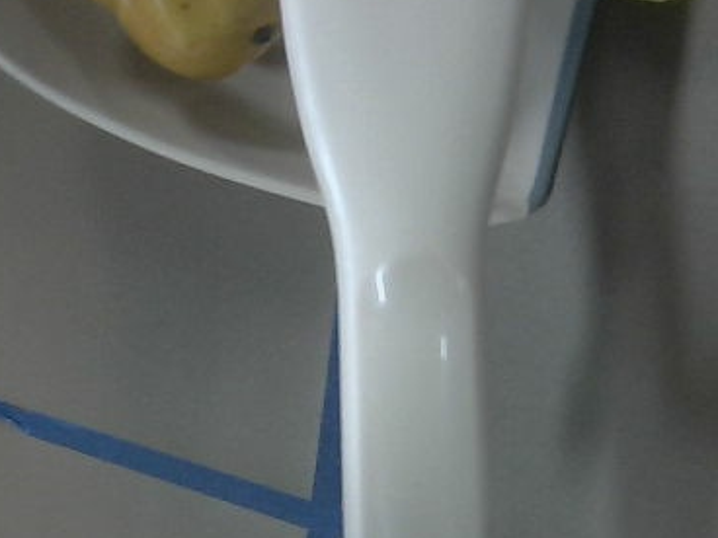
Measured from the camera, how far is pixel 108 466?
295 millimetres

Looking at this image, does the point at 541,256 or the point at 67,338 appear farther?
the point at 67,338

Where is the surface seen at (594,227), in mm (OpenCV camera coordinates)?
(58, -10, 227)

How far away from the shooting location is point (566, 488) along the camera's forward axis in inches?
9.49

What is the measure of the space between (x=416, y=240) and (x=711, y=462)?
131 millimetres

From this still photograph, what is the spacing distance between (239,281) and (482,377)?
137 millimetres

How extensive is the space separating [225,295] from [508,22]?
14.9cm

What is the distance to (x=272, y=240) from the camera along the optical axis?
259 millimetres

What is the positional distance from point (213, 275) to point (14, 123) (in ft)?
0.261

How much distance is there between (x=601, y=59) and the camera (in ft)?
0.718

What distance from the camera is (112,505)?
298 millimetres

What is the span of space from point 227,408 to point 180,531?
0.161ft

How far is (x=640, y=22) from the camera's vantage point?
21.5 centimetres

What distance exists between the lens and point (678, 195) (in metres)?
0.218

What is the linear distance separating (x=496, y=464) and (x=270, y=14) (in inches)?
5.15

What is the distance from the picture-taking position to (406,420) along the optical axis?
0.444 feet

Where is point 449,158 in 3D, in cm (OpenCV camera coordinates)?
(1.4, -1.6, 13.8)

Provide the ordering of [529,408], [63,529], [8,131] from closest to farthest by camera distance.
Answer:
[529,408] → [8,131] → [63,529]

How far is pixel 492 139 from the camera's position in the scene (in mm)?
141

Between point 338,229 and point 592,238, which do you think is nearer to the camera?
point 338,229

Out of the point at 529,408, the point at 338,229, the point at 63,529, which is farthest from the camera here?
the point at 63,529

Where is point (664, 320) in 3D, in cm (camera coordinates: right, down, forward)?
(7.5, 1.3, 22.5)
